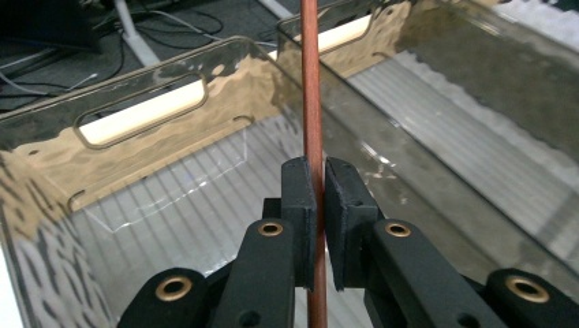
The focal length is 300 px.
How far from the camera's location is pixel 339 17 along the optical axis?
0.253 m

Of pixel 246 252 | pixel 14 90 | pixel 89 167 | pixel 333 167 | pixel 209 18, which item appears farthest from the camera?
pixel 209 18

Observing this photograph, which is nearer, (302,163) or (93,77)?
(302,163)

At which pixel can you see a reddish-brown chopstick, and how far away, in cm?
[313, 103], 10.8 cm

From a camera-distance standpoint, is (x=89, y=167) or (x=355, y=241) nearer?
(x=355, y=241)

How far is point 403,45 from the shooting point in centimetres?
32.7

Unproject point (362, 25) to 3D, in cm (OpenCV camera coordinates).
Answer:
(7.0, -13.3, 28.3)

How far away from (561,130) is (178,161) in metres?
0.310

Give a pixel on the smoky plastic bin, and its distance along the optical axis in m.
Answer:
(144, 146), 0.211 m

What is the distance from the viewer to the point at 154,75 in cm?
17.9

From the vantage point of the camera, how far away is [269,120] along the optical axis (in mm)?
233

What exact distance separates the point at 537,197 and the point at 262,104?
0.755 ft

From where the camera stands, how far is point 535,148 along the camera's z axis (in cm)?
25.8

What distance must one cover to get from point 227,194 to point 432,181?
0.134 metres

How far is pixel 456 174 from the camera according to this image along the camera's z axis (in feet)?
0.488

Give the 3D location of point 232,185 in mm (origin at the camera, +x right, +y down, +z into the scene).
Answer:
(-42, 16, 218)

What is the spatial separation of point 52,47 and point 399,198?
1.487 metres

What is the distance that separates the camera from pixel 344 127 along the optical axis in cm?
16.4

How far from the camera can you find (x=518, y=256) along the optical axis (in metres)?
0.139
